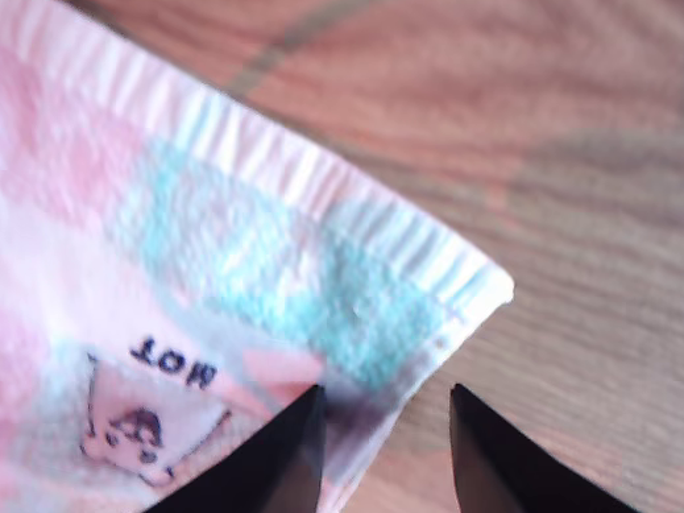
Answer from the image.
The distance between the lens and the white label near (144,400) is 15 centimetres.
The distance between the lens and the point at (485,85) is 12 centimetres.
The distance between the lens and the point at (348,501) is 16 centimetres.
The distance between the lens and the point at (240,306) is 14 centimetres.
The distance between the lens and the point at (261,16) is 12 centimetres.
